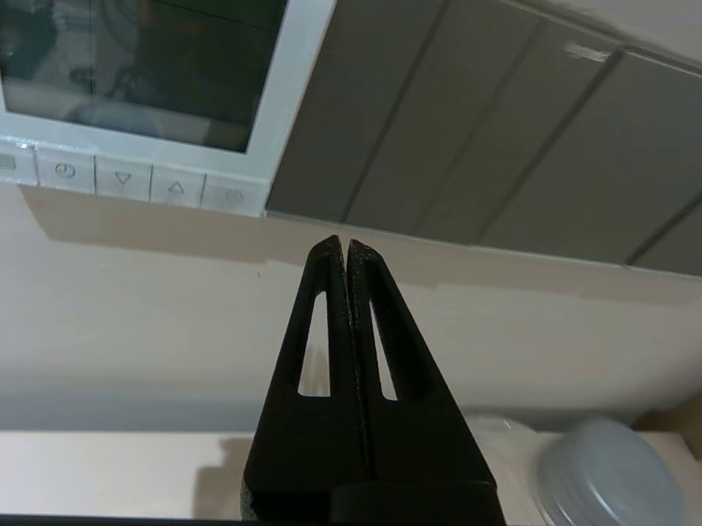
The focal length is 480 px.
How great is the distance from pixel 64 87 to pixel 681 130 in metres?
0.20

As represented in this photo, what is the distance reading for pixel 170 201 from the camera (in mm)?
153

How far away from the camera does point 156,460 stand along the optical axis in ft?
0.87

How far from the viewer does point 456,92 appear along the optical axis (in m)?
0.15

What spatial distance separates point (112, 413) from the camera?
0.972 feet

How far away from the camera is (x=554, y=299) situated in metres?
0.27

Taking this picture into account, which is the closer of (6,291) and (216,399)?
(6,291)

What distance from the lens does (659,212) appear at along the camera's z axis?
206 millimetres

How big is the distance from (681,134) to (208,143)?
161mm

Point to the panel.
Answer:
(129, 66)

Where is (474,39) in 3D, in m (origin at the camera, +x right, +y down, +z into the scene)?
(0.034, -0.062, 0.136)

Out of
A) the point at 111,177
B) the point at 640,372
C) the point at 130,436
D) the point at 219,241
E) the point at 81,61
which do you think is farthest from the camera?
the point at 640,372

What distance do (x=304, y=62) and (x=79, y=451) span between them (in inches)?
9.76

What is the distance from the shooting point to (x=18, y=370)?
244 millimetres

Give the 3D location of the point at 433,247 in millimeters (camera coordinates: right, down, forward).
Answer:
(37, -7, 221)

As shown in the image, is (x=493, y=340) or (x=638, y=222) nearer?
(x=638, y=222)

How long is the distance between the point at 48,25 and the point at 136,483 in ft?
0.78

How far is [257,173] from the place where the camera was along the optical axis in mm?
151

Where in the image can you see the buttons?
[123,178]
